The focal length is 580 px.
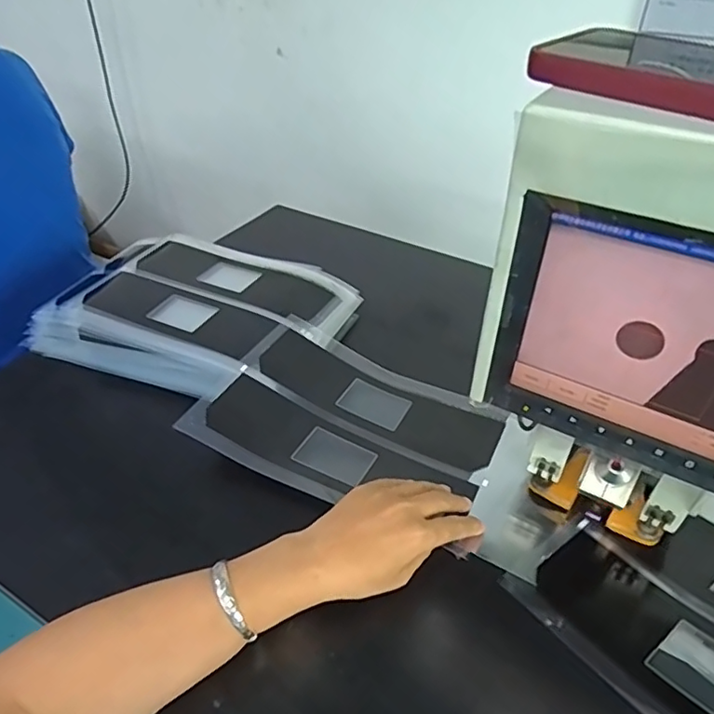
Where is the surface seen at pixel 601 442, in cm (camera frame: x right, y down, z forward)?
(15.9, 5.6, 37.8)

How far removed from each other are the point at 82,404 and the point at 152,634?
0.961ft

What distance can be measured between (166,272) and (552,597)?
583mm

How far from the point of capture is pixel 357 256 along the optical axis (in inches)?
41.45

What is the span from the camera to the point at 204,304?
0.67 m

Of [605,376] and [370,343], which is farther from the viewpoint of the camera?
[370,343]

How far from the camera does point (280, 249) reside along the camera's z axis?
3.293ft

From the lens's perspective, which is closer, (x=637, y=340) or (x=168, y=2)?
(x=637, y=340)

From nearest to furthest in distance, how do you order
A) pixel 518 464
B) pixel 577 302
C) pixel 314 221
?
1. pixel 577 302
2. pixel 518 464
3. pixel 314 221

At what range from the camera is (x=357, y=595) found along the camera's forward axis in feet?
1.36

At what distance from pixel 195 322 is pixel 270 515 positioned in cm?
24.2

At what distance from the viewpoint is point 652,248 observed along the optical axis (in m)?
0.31

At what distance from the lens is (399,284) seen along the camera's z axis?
3.587ft

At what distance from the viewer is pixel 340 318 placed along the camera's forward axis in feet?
2.30

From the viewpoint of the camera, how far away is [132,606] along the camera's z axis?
37.3 cm

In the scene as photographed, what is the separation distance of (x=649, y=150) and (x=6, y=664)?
1.502 ft

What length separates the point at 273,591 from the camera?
15.41 inches

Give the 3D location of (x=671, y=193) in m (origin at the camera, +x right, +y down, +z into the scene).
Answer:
(0.148, -0.076, 0.284)

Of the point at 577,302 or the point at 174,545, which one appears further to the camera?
the point at 174,545

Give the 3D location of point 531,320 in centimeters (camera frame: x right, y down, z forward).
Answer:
(10.8, -2.2, 36.6)

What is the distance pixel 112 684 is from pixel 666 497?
0.41m

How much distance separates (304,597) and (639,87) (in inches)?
14.58

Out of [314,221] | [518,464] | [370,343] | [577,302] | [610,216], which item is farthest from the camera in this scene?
[370,343]
